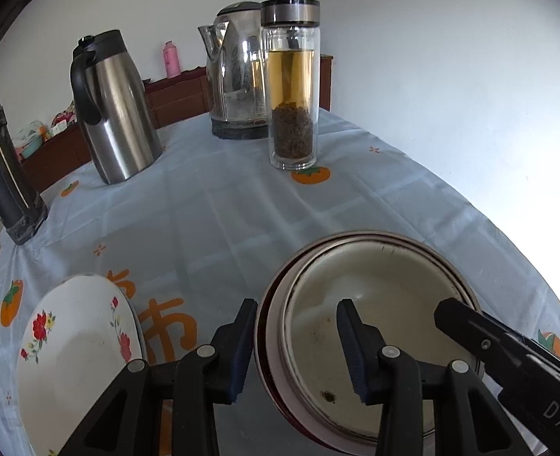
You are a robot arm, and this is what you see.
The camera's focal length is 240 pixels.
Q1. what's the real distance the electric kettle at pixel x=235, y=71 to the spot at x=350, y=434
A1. 43.8 centimeters.

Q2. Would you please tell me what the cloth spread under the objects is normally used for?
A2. It is normally used to cover and protect a table.

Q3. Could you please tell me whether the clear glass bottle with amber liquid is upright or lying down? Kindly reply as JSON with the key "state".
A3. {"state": "upright"}

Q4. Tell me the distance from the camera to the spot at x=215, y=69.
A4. 33.0 centimeters.

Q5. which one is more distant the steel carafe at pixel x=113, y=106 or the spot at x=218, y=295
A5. The steel carafe at pixel x=113, y=106.

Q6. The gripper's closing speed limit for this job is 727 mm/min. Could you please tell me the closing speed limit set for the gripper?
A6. The gripper's closing speed limit is 727 mm/min.

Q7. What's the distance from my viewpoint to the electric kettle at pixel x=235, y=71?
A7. 32.7 centimeters.

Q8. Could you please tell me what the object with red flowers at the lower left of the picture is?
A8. It is a white plate decorated with red flowers.

